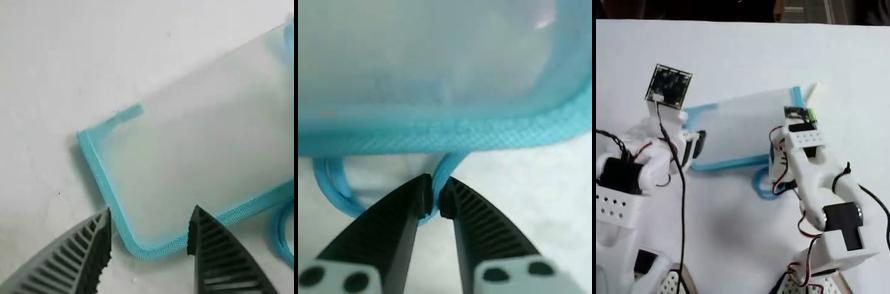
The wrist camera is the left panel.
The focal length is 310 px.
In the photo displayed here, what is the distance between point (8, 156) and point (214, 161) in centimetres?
18.5

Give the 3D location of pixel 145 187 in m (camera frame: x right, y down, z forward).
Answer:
(-0.002, 0.034, 0.267)

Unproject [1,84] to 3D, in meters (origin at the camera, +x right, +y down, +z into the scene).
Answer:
(-0.145, -0.062, 0.305)

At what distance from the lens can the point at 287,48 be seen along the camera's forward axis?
0.309 metres

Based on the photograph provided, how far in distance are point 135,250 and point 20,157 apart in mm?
133

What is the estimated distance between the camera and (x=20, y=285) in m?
0.084

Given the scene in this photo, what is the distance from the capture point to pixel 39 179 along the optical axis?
271 mm

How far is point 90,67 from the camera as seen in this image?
0.309m

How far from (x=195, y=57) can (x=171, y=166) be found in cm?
11.3

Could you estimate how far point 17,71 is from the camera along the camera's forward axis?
12.19 inches

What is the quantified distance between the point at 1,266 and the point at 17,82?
17.2 cm

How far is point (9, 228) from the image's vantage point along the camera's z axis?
10.12 inches

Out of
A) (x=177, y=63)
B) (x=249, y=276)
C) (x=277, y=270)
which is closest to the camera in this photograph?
(x=249, y=276)

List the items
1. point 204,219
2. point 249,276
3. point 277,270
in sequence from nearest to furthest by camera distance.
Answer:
point 249,276, point 204,219, point 277,270

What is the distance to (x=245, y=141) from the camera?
11.00 inches

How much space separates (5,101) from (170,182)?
17.7 cm

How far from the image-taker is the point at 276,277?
0.793 ft

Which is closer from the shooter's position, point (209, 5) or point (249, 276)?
point (249, 276)

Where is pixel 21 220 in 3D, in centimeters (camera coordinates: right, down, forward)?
(-10.6, 6.2, 25.9)

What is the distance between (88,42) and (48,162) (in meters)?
0.131

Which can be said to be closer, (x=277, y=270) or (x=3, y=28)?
(x=277, y=270)

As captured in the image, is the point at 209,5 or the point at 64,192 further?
the point at 209,5

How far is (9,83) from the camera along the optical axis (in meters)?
0.306
